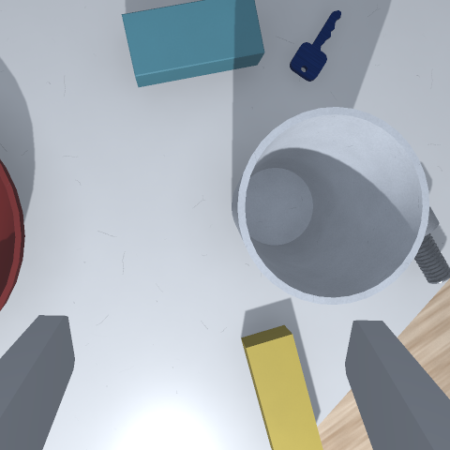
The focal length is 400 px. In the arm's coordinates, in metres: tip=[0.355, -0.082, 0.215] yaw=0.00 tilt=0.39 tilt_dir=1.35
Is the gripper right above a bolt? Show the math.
Bolt: at (432, 255)
Where the gripper would land: (187, 253)
Error right in the picture ≈ 0.151 m
Error up in the picture ≈ 0.003 m
Picture right, in the arm's axes = (cos(yaw), sin(yaw)) = (cos(0.00), sin(0.00)) = (1.000, 0.000)
Picture up, in the arm's axes = (-sin(yaw), cos(yaw)) = (0.000, 1.000)
Move = error right × picture right + error up × picture up = 0.151 × (1.000, 0.000) + 0.003 × (0.000, 1.000) = (0.151, 0.003) m
New position = tip + move = (0.355, -0.082) + (0.151, 0.003) = (0.506, -0.079) m
Distance to move = √(0.151² + 0.003²) = 0.151 m
Lined up (within 0.02 m)? 0.151 ≥ 0.02, so no
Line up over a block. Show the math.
Block: at (281, 390)
Where the gripper would land: (187, 253)
Error right in the picture ≈ 0.059 m
Error up in the picture ≈ -0.082 m
Picture right, in the arm's axes = (cos(yaw), sin(yaw)) = (cos(0.00), sin(0.00)) = (1.000, 0.000)
Picture up, in the arm's axes = (-sin(yaw), cos(yaw)) = (0.000, 1.000)
Move = error right × picture right + error up × picture up = 0.059 × (1.000, 0.000) + (-0.082) × (0.000, 1.000) = (0.059, -0.082) m
New position = tip + move = (0.355, -0.082) + (0.059, -0.082) = (0.414, -0.164) m
Distance to move = √(0.059² + (-0.082)²) = 0.101 m
Already lined up (within 0.02 m)? 0.101 ≥ 0.02, so no
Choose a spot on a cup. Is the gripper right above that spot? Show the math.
Cup: at (332, 205)
Where the gripper would land: (187, 253)
Error right in the picture ≈ 0.084 m
Error up in the picture ≈ 0.033 m
Picture right, in the arm's axes = (cos(yaw), sin(yaw)) = (cos(0.00), sin(0.00)) = (1.000, 0.000)
Picture up, in the arm's axes = (-sin(yaw), cos(yaw)) = (0.000, 1.000)
Move = error right × picture right + error up × picture up = 0.084 × (1.000, 0.000) + 0.033 × (0.000, 1.000) = (0.084, 0.033) m
New position = tip + move = (0.355, -0.082) + (0.084, 0.033) = (0.439, -0.049) m
Distance to move = √(0.084² + 0.033²) = 0.090 m
Lined up (within 0.02 m)? 0.090 ≥ 0.02, so no
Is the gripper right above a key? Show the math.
Key: at (313, 52)
Where the gripper would land: (187, 253)
Error right in the picture ≈ 0.079 m
Error up in the picture ≈ 0.131 m
Picture right, in the arm's axes = (cos(yaw), sin(yaw)) = (cos(0.00), sin(0.00)) = (1.000, 0.000)
Picture up, in the arm's axes = (-sin(yaw), cos(yaw)) = (0.000, 1.000)
Move = error right × picture right + error up × picture up = 0.079 × (1.000, 0.000) + 0.131 × (0.000, 1.000) = (0.079, 0.131) m
New position = tip + move = (0.355, -0.082) + (0.079, 0.131) = (0.434, 0.049) m
Distance to move = √(0.079² + 0.131²) = 0.153 m
Lined up (within 0.02 m)? 0.153 ≥ 0.02, so no
